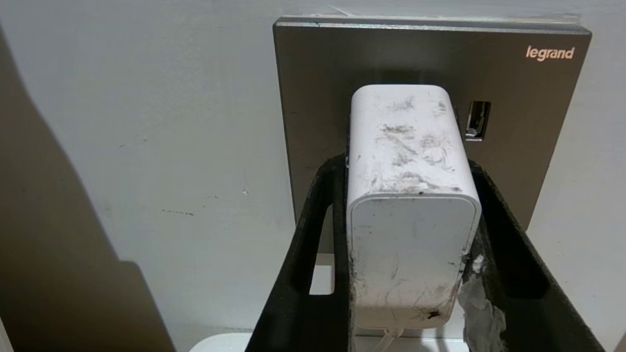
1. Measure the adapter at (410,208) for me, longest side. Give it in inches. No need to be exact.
3in
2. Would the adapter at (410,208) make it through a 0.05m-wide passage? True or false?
true
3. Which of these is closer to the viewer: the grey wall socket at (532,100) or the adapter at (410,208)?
the adapter
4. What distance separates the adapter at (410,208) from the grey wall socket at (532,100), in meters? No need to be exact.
0.06m
